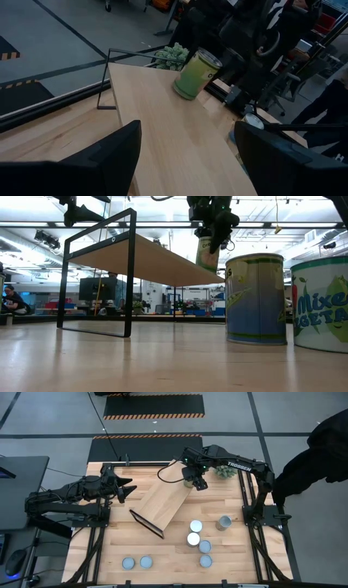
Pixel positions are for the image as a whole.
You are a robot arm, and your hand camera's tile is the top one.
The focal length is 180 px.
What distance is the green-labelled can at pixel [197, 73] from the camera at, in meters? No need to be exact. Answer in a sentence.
The green-labelled can at pixel [197, 73] lies at roughly 0.38 m from the camera.
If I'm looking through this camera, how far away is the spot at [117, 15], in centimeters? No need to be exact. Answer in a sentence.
The spot at [117, 15] appears at a camera distance of 332 cm.
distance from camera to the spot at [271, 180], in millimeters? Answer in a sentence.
The spot at [271, 180] appears at a camera distance of 73 mm.
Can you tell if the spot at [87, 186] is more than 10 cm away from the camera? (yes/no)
No
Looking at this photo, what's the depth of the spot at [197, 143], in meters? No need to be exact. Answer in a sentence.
The spot at [197, 143] appears at a camera distance of 0.32 m.
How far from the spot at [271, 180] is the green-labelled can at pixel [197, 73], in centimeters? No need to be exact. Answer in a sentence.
In the real scene, the green-labelled can at pixel [197, 73] and the spot at [271, 180] are separated by 32 cm, point to point.
